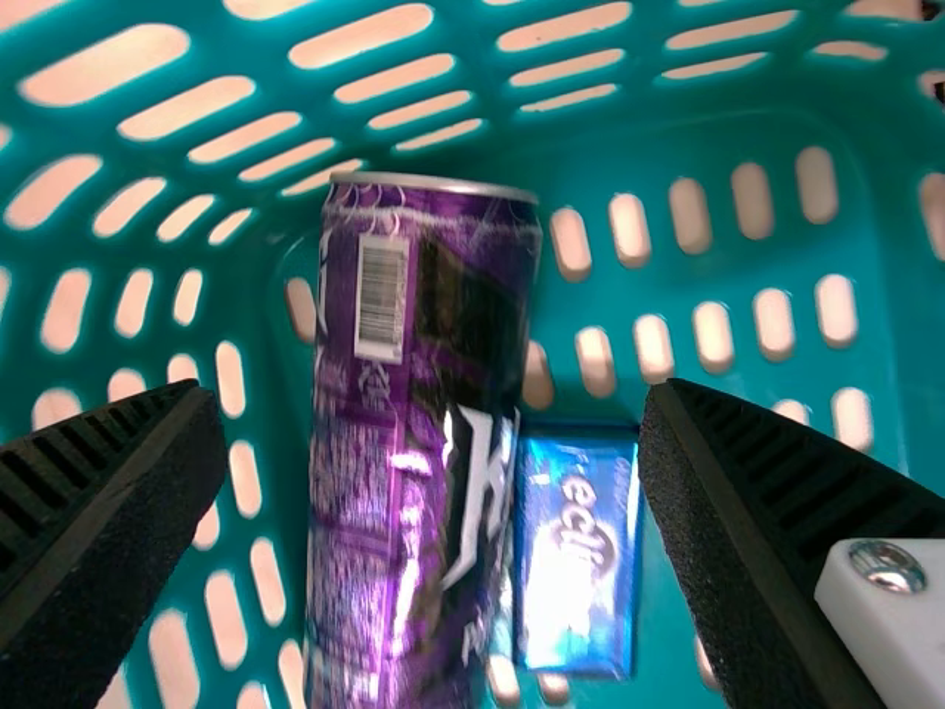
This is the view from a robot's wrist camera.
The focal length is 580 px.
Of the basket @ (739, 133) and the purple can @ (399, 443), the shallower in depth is the purple can.
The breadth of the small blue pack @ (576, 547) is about 3.6 centimetres.
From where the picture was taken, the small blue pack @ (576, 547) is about 16.8 centimetres away.
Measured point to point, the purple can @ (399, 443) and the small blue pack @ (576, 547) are 6.8 centimetres apart.
